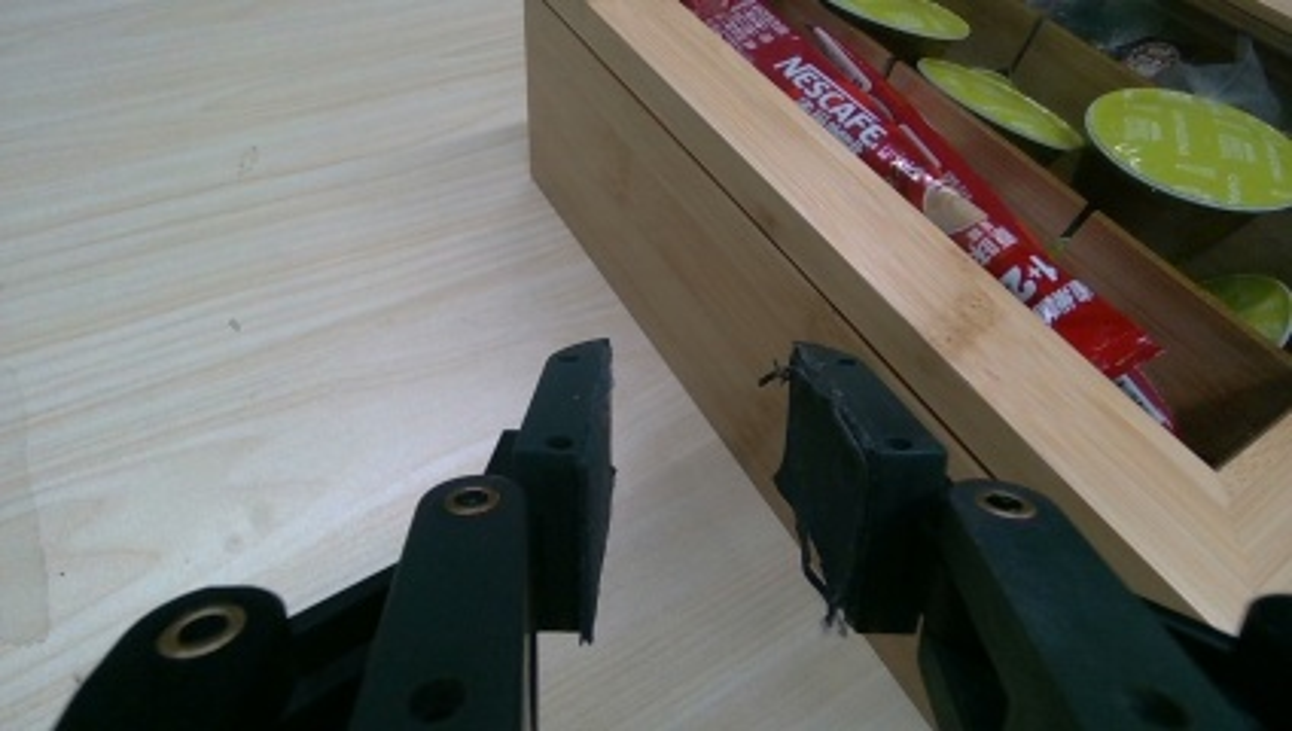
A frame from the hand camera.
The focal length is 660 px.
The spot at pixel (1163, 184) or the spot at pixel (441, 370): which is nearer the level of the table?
The spot at pixel (441, 370).
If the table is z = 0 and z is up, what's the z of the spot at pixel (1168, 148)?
Around 0.081 m.
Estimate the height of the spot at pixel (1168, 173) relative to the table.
Around 0.080 m.
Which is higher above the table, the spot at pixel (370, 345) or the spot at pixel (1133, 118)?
The spot at pixel (1133, 118).
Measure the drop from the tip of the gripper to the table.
Around 0.076 m.
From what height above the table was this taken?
Around 0.171 m.
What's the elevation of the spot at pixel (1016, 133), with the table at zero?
Around 0.075 m.
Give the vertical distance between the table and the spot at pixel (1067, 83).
Around 0.065 m.
